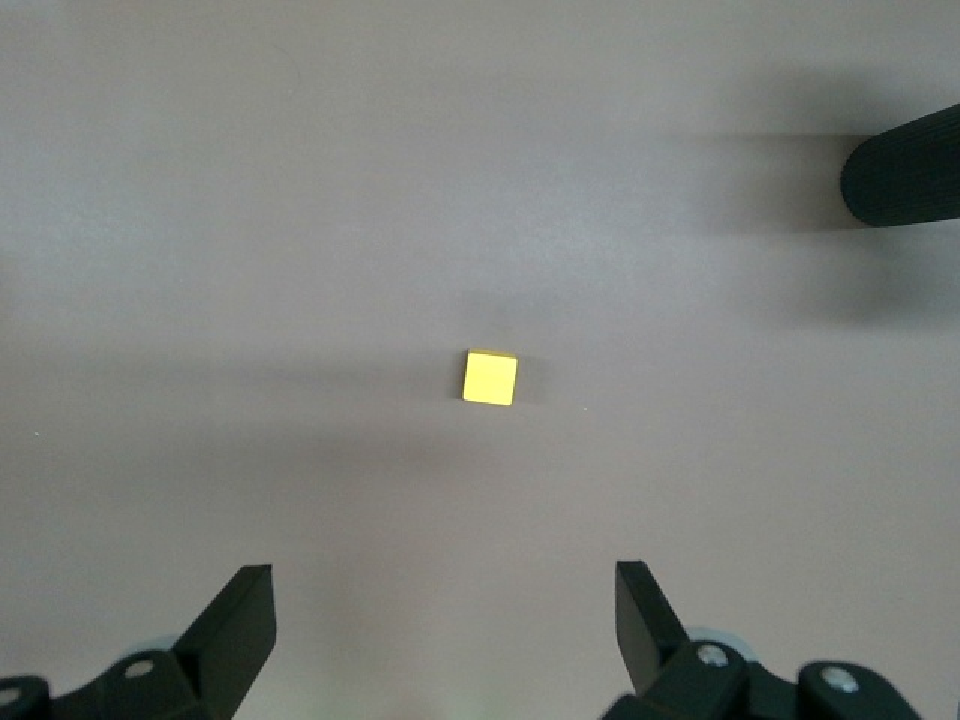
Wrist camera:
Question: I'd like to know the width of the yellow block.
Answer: About 0.055 meters.

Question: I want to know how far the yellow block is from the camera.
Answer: About 0.590 meters.

